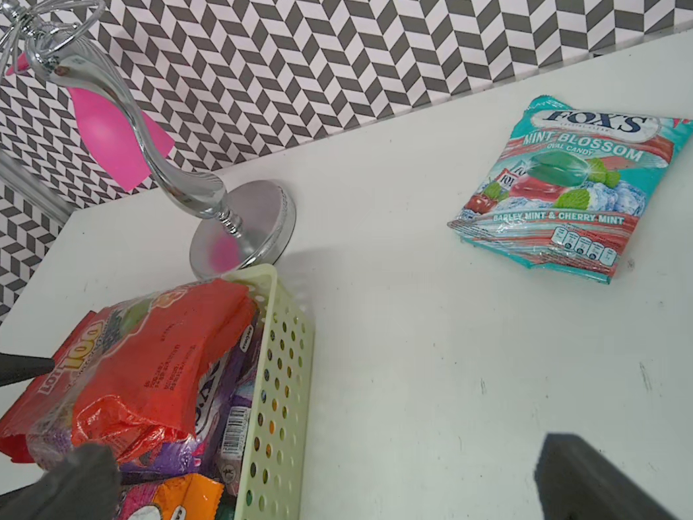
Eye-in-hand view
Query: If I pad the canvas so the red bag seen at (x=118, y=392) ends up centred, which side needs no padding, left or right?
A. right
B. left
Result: A. right
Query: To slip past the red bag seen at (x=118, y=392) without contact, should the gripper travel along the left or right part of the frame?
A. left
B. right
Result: B. right
